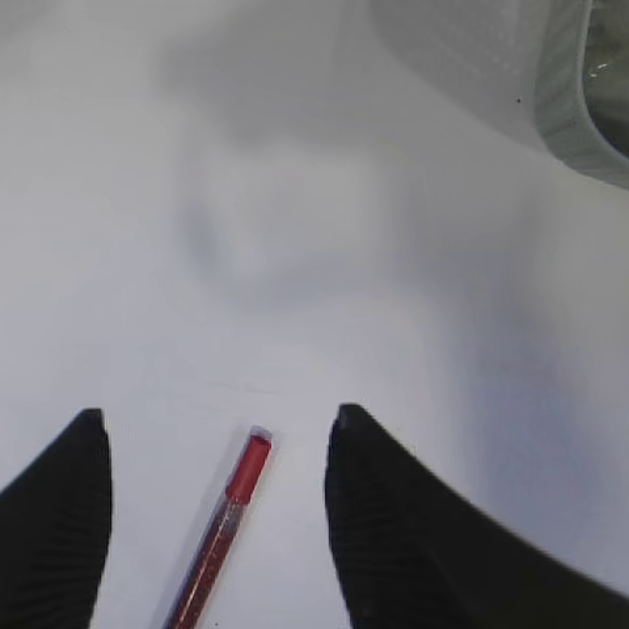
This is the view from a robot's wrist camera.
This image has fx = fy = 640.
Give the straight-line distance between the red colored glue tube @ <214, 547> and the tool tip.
238 mm

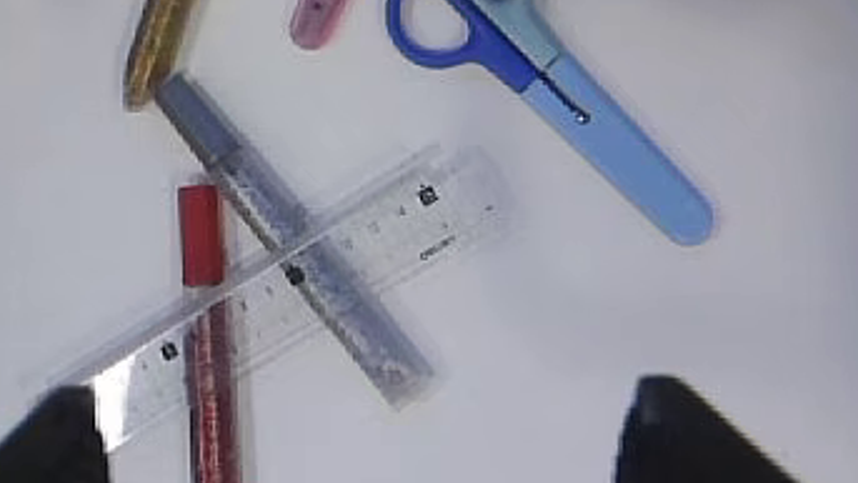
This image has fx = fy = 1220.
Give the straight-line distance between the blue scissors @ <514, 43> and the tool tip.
270 mm

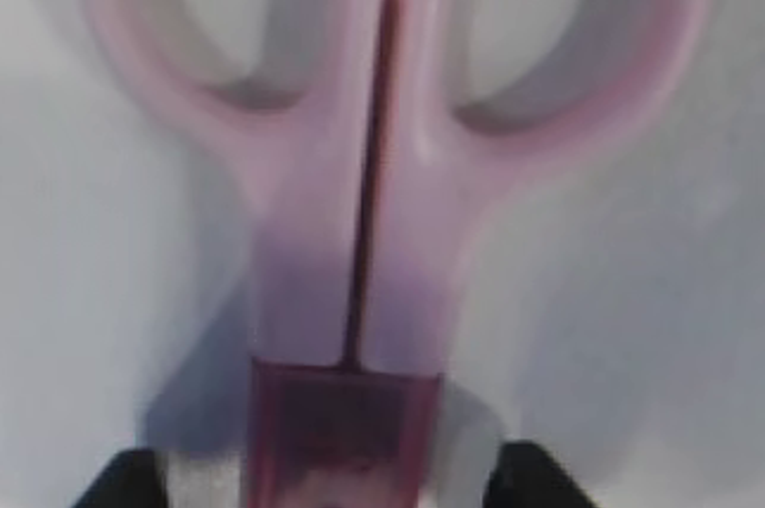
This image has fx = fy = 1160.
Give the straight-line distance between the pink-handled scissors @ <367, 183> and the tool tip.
33 mm

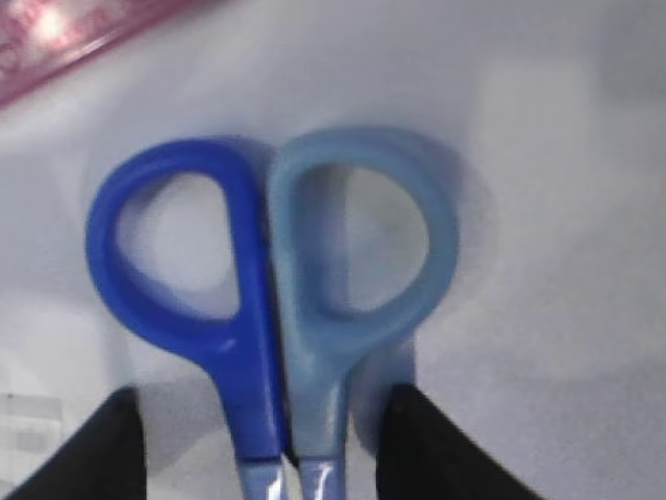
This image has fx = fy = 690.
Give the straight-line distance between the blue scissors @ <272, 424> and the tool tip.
8 mm

